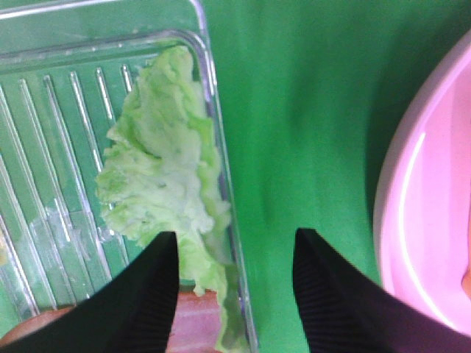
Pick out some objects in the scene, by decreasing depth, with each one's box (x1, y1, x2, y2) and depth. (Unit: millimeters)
1. pink ham slice: [166, 291, 220, 353]; 190 mm
2. green lettuce leaf: [96, 46, 249, 352]; 166 mm
3. pink bowl: [373, 31, 471, 335]; 162 mm
4. clear plastic tray: [0, 0, 257, 352]; 152 mm

